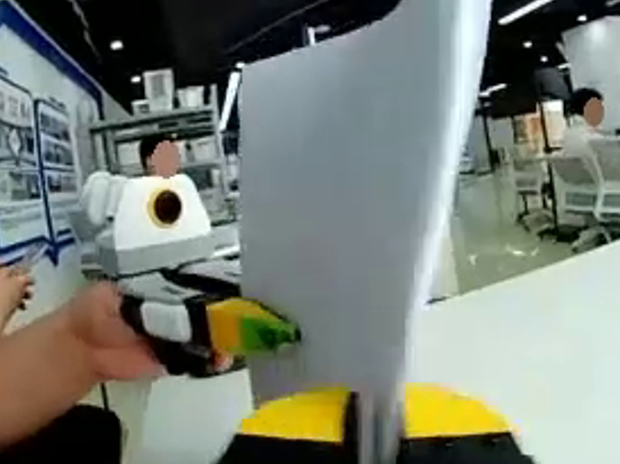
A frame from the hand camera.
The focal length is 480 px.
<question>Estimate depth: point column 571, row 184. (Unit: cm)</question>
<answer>326.6</answer>
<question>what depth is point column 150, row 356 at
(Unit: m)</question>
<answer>0.322</answer>
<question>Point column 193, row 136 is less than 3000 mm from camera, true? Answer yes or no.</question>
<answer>no</answer>
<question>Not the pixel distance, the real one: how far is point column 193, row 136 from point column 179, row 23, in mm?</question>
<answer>4158</answer>
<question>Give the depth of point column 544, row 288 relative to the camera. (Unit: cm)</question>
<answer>67.0</answer>
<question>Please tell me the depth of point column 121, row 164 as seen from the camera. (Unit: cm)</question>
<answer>535.4</answer>
